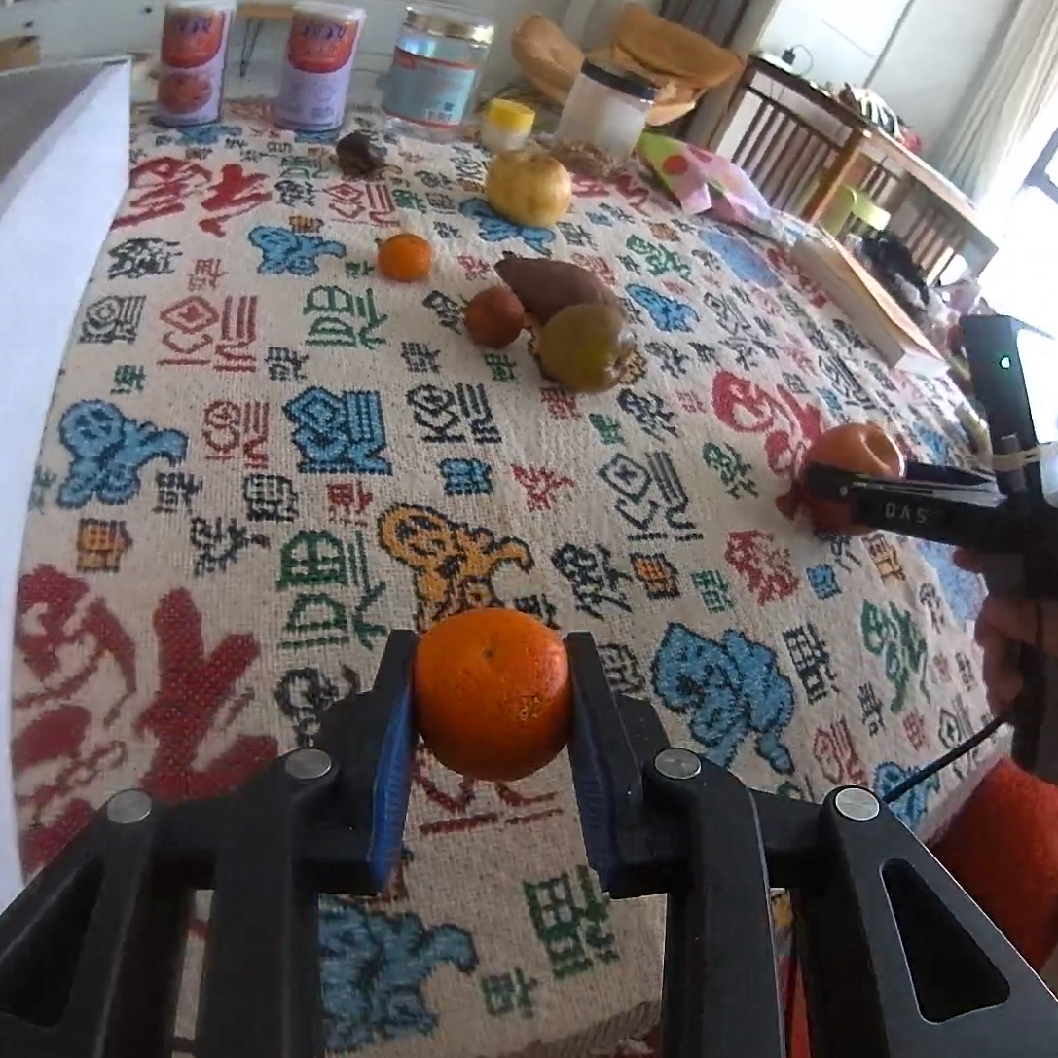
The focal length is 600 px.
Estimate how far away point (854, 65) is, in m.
1.88
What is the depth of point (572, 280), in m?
0.33
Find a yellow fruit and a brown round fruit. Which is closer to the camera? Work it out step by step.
Yellow fruit: pixel (524, 187), depth ≈ 39.7 cm
Brown round fruit: pixel (496, 314), depth ≈ 30.6 cm
Depths: 30.6 < 39.7
Answer: brown round fruit
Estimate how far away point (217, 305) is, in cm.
28.4
